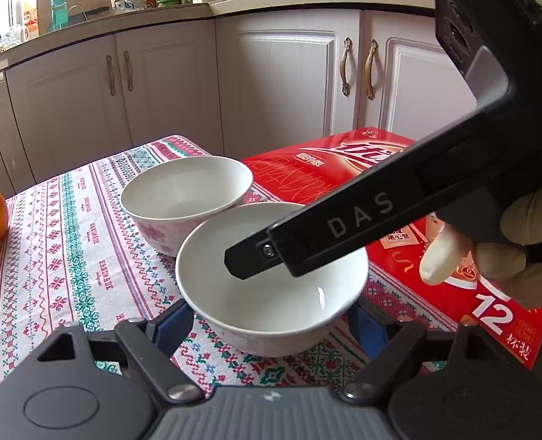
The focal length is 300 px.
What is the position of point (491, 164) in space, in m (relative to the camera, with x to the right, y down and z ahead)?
(0.064, -0.017, 0.069)

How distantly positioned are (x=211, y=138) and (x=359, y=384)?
1209 mm

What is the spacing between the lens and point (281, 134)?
36.37 inches

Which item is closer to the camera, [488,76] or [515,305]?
[488,76]

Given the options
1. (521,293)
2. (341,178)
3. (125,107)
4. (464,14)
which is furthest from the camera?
(125,107)

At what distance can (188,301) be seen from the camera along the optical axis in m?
0.131

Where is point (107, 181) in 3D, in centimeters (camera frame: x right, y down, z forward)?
(-22.2, -5.4, 36.3)

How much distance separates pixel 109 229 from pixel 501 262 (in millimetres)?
319

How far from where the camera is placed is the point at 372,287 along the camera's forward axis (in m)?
0.209

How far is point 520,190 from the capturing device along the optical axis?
3.43 inches

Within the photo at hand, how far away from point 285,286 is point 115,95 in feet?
3.139

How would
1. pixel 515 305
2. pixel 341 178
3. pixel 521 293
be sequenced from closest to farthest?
pixel 521 293 < pixel 515 305 < pixel 341 178

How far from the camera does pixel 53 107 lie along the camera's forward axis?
71.0cm

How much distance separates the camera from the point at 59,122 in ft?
2.453

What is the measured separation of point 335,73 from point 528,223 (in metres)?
0.681

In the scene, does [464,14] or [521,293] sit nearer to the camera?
[464,14]

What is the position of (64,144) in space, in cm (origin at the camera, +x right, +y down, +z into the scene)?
(-67.7, -25.4, 79.1)

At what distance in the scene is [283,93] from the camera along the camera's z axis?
833 mm

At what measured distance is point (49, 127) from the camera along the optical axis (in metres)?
0.730

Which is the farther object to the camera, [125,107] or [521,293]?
[125,107]

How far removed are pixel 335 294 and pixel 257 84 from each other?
2.916ft

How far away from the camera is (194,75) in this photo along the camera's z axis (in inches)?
39.04

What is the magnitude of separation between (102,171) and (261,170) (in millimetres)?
235
